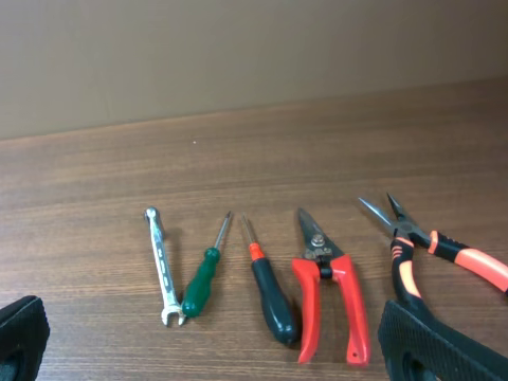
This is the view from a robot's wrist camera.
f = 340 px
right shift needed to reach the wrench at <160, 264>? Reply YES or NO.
NO
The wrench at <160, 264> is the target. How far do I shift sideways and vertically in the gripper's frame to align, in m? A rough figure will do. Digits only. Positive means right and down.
(-0.05, 0.12)
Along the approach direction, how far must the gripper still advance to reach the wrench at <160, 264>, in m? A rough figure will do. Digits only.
0.19
